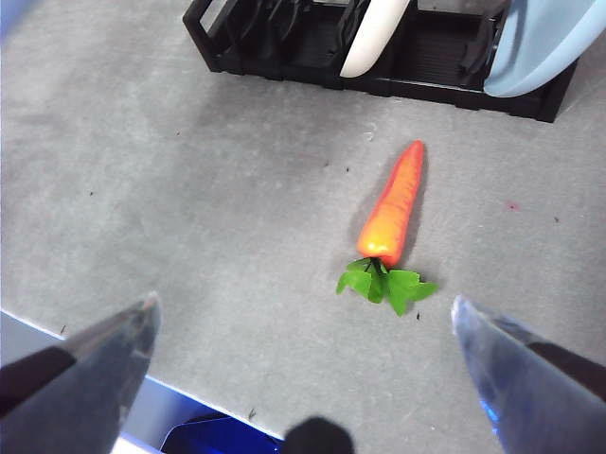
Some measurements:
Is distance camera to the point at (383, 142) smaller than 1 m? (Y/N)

Y

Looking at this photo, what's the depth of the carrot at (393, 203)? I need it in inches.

The depth is 14.9 in.

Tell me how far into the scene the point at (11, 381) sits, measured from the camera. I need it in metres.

Depth: 0.080 m.

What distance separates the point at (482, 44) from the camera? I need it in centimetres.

The point at (482, 44) sits about 44.0 cm away.

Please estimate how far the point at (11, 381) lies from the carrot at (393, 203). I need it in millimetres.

Just about 329 mm.

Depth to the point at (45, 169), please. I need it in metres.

Approximately 0.525 m.

